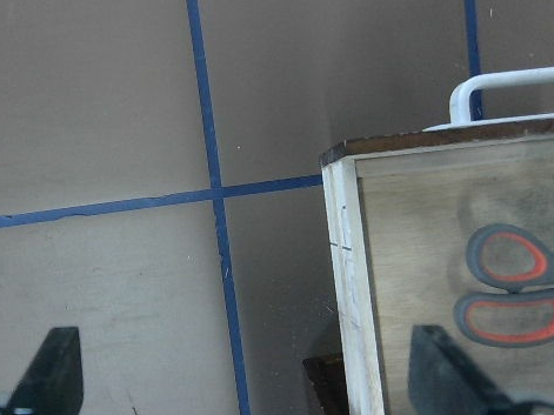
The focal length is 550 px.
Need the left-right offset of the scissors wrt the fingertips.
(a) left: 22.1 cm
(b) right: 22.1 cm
b
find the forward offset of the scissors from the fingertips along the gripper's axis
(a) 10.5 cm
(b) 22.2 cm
b
